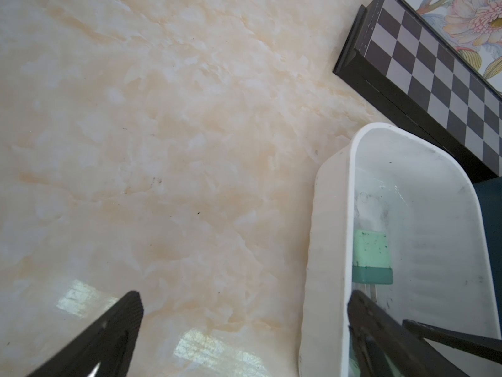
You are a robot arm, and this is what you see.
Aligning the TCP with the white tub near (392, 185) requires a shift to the right.
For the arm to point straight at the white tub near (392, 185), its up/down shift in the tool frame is 26 mm down.
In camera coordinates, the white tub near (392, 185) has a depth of 250 mm.
